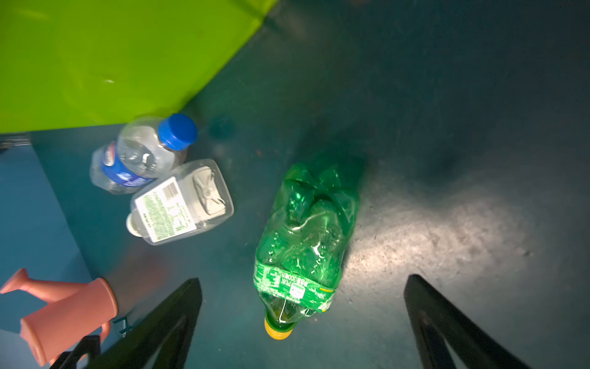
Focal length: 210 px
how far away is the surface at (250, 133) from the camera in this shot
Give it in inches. Close to 7.6 inches.
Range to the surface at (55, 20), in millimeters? 96 millimeters, roughly.
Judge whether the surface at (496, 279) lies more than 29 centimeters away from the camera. no
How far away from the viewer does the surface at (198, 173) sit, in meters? I'd estimate 0.201 meters.
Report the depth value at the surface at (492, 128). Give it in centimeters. Roughly 11.5 centimeters from the viewpoint.
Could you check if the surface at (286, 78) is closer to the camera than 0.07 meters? no
